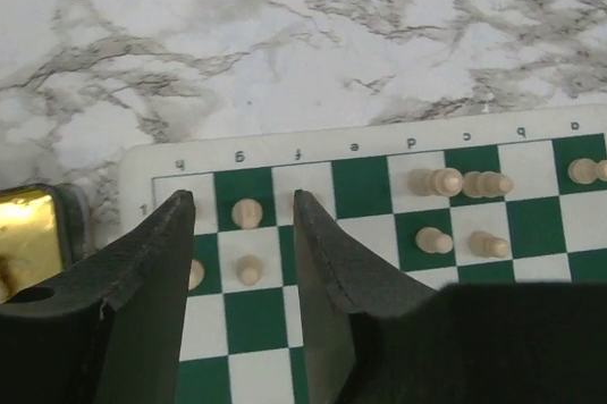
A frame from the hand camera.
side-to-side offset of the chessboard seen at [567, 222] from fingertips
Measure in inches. right 8.0 inches
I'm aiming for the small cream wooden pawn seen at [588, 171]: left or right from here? right
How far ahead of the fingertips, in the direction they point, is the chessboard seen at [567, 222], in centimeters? 7.9 centimeters
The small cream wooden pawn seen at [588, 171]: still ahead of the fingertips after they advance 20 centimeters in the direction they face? no
